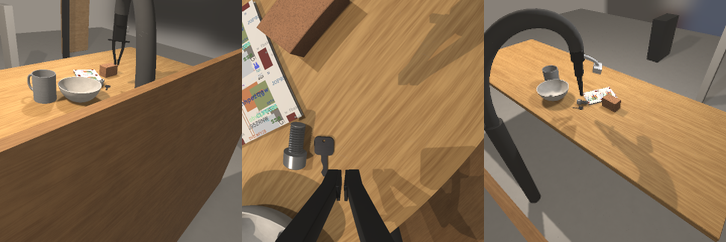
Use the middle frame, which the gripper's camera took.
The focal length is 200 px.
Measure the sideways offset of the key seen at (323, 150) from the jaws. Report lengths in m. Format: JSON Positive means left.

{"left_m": 0.033}

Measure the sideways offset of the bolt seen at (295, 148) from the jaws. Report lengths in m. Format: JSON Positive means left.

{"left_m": 0.066}

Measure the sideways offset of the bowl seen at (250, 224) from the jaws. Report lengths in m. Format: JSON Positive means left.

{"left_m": 0.185}

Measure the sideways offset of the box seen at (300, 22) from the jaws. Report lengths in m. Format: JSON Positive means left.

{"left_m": 0.045}

